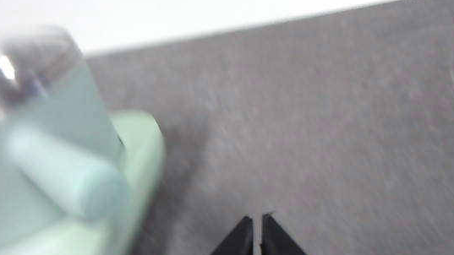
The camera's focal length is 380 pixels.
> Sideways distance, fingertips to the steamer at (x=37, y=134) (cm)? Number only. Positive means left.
13.2
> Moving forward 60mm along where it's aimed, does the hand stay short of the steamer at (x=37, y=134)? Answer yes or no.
yes
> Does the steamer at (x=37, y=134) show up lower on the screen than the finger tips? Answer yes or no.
no
